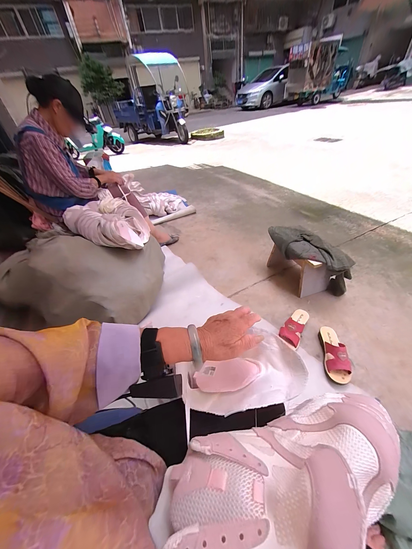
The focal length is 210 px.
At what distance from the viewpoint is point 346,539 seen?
156 millimetres

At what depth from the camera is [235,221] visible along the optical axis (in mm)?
1609

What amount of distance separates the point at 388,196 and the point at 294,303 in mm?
1653

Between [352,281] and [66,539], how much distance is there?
51.56 inches

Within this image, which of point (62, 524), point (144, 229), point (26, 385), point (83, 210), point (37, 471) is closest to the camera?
point (62, 524)

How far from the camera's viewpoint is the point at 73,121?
1.061 meters

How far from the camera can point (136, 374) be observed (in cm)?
28.7

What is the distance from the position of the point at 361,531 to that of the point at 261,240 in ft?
4.550

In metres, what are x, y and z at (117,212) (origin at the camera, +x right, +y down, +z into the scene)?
(-0.483, -0.337, 1.123)

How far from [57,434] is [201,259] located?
1.216 m

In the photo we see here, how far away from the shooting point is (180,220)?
179.6 cm

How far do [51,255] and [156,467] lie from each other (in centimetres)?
78.9

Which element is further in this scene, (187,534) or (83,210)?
(83,210)

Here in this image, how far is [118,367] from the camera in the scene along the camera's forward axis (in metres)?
0.269

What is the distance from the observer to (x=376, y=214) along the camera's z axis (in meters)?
1.740

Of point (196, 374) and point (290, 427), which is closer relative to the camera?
point (290, 427)

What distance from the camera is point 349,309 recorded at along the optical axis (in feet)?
3.196

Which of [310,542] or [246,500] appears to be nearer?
[310,542]

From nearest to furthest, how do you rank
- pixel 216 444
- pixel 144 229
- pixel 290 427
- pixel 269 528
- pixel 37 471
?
1. pixel 37 471
2. pixel 269 528
3. pixel 216 444
4. pixel 290 427
5. pixel 144 229

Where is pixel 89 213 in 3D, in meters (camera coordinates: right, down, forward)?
(-0.594, -0.311, 1.044)

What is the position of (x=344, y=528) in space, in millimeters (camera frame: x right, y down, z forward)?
(108, 197, 159)

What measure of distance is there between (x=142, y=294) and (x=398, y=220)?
2009 millimetres

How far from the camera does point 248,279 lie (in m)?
1.166
